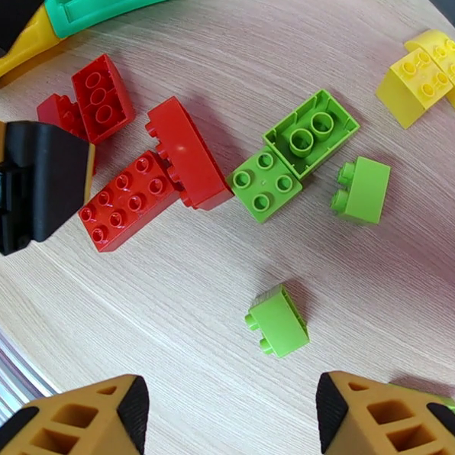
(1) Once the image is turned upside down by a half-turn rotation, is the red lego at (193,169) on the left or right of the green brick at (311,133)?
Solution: right
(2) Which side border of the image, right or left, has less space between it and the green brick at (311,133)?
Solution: right
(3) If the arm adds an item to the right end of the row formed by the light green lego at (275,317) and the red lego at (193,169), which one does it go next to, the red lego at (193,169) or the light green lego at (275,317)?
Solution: the light green lego
